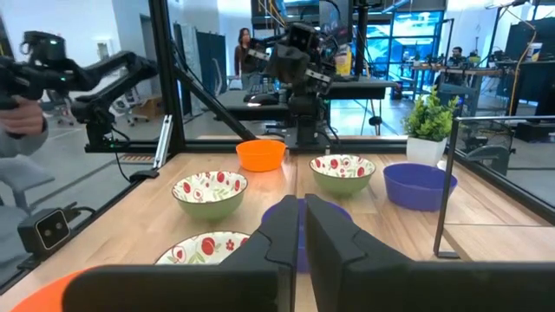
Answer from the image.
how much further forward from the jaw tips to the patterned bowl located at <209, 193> About 34.0 cm
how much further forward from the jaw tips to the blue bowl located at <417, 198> About 30.5 cm
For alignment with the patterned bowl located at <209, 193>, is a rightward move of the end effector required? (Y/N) N
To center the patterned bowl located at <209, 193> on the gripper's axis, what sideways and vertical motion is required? 12.5 cm to the left, then 17.4 cm down
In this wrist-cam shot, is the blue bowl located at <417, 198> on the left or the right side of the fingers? Right
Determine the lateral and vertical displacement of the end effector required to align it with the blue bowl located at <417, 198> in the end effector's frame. 21.8 cm to the right, then 16.4 cm down
